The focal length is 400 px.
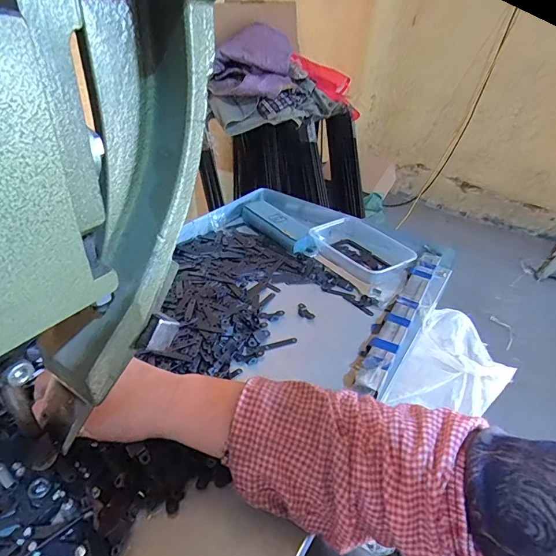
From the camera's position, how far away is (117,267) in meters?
0.230

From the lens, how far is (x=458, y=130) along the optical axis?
2376 mm

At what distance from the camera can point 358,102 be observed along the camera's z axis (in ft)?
8.401

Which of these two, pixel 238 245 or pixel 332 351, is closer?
pixel 332 351

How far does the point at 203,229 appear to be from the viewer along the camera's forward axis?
70.1cm

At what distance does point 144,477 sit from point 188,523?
0.054 meters

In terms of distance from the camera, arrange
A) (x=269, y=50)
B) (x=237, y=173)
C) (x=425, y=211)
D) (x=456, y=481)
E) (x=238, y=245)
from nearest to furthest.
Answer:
(x=456, y=481), (x=238, y=245), (x=269, y=50), (x=237, y=173), (x=425, y=211)

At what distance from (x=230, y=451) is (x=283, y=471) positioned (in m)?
0.044

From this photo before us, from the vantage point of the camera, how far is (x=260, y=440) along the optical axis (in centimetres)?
30.8

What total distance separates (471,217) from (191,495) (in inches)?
107.33

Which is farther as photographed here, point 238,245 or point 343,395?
point 238,245

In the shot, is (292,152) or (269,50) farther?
(292,152)

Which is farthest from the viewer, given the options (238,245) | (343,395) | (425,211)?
(425,211)

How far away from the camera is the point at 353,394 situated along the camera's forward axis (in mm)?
344

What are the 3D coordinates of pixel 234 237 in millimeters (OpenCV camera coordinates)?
(-78, -73, 713)

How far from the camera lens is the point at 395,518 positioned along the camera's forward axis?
288 mm

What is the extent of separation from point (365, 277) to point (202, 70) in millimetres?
471

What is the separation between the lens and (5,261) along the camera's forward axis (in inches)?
6.12

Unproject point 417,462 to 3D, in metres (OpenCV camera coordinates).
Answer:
(0.102, 0.135, 0.291)

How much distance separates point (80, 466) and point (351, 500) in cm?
23.6

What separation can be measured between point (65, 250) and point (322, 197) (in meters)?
1.592

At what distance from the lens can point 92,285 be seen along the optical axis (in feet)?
0.637

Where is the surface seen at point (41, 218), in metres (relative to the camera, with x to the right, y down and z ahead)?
(-0.096, -0.024, 0.161)
